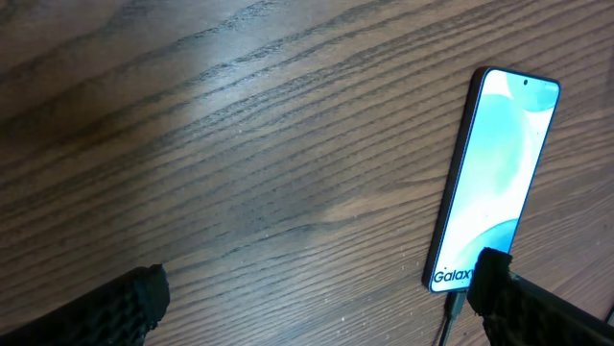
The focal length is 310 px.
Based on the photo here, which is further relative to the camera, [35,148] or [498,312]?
[35,148]

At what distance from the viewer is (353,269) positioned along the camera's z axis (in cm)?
19.9

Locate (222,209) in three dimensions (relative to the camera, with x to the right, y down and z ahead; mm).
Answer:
(-43, 18, 157)

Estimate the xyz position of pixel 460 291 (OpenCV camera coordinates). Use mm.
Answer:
(119, 91, 240)

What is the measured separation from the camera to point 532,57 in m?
0.207

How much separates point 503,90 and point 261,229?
170 mm

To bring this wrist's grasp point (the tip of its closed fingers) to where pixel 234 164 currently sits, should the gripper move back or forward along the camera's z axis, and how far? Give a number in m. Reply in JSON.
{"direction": "forward", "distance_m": 0.058}

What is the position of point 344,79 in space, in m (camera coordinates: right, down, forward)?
(0.019, -0.049, 0.162)

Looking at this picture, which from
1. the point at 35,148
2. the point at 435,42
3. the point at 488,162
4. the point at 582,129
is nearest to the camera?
the point at 35,148

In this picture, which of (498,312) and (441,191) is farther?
(441,191)

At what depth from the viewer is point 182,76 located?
134mm

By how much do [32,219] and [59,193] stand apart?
0.015m

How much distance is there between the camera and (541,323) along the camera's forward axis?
7.3cm

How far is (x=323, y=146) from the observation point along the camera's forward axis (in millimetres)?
168

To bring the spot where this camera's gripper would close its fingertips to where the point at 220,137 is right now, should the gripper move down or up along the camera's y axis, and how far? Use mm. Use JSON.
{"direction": "up", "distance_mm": 51}

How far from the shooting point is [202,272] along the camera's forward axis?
16.2 centimetres

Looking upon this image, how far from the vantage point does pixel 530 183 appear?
8.92 inches

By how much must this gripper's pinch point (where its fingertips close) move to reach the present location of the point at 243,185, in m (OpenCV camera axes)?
(-0.031, -0.028, 0.062)

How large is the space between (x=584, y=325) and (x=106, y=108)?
0.543ft

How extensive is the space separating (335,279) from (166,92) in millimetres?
142

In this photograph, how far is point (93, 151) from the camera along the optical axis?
5.08 inches

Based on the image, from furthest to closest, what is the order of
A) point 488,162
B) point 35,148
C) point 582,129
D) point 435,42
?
point 582,129 > point 488,162 > point 435,42 > point 35,148

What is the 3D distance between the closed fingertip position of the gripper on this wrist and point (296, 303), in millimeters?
105

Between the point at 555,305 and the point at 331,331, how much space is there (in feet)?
0.520

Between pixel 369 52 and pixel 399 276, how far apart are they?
5.86 inches

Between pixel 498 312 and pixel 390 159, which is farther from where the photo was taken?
pixel 390 159

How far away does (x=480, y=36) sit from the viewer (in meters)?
0.186
